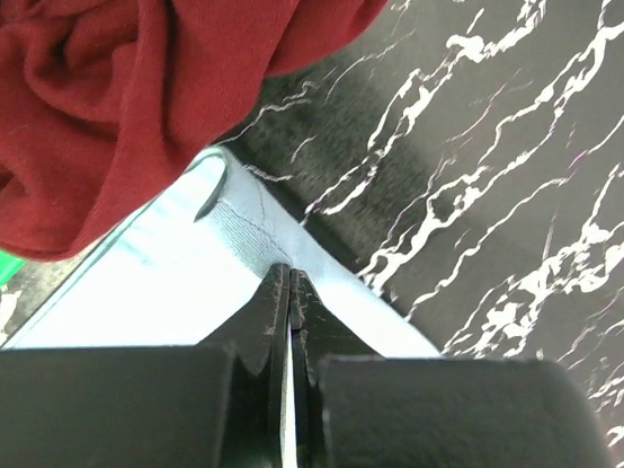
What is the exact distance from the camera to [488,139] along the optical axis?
9.69 inches

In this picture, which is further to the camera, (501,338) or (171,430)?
(501,338)

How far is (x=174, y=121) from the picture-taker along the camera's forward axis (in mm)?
116

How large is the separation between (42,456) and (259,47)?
0.09m

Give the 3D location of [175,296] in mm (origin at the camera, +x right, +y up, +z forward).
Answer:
(-69, -31, 221)

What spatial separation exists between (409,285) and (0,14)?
0.23 metres

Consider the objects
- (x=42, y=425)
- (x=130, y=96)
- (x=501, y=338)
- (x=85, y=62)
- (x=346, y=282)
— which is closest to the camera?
(x=42, y=425)

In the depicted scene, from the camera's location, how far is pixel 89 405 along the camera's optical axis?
3.1 cm

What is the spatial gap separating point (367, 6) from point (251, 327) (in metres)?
0.08

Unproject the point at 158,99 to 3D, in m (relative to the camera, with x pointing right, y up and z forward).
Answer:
(-0.040, 0.035, 0.111)

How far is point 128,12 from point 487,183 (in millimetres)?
209

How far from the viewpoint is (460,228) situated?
0.26 m

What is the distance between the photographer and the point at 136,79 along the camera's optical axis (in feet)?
0.34

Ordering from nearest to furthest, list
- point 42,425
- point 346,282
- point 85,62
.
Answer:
point 42,425 → point 85,62 → point 346,282

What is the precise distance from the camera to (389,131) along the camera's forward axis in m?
0.23

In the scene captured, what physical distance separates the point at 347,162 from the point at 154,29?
0.14 metres

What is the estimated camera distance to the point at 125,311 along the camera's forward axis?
21.6 cm

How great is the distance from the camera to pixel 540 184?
26.9 centimetres

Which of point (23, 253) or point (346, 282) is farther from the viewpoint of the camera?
point (346, 282)

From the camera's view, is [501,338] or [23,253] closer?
[23,253]

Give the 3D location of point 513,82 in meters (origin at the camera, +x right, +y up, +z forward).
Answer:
(0.109, 0.082, 0.238)

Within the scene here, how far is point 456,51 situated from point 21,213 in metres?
0.20

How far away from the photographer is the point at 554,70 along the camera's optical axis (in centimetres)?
24.3
